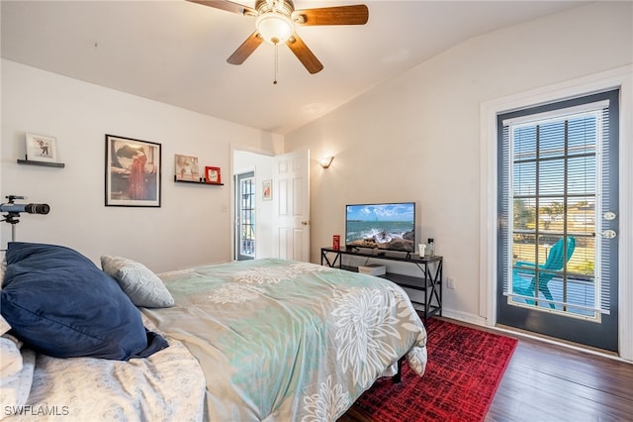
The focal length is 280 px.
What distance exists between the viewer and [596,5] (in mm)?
2240

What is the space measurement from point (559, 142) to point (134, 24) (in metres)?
3.83

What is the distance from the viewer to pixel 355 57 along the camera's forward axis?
3.00 meters

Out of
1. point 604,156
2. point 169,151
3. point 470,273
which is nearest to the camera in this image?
point 604,156

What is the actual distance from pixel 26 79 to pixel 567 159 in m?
4.99

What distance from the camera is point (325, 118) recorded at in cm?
425

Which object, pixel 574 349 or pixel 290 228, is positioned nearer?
pixel 574 349

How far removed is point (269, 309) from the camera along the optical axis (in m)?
1.29

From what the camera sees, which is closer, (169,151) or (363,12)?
(363,12)

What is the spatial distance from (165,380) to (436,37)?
342cm

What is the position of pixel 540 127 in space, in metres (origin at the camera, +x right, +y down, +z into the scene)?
(2.11, -0.79, 2.59)

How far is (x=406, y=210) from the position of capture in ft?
10.1

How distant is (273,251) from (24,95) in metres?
3.54

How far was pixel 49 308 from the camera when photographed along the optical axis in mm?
730

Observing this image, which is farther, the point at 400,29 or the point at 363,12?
the point at 400,29

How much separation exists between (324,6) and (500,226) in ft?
8.69

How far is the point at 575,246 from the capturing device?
2.40m

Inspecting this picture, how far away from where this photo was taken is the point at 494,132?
9.00ft

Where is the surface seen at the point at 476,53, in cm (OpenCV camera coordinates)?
(165, -162, 285)

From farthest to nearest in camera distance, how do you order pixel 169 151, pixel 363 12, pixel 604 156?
pixel 169 151, pixel 604 156, pixel 363 12

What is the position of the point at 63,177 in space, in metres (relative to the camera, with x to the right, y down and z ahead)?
(-2.53, -0.33, 2.76)

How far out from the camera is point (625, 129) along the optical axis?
6.97 ft

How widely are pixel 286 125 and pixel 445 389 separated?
397 cm
